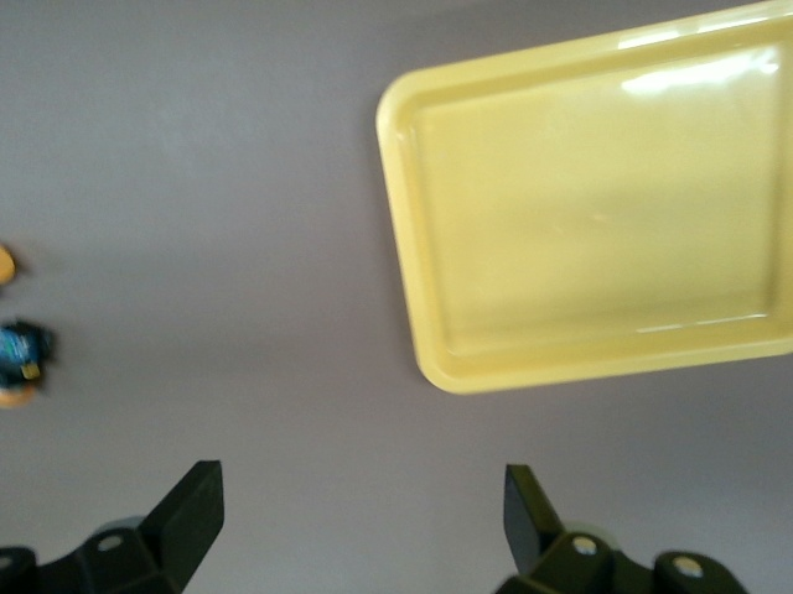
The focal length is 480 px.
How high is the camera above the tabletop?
It's 409 millimeters up.
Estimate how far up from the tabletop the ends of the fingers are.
I'd estimate 271 millimeters.
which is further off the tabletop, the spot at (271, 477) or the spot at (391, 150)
It's the spot at (391, 150).
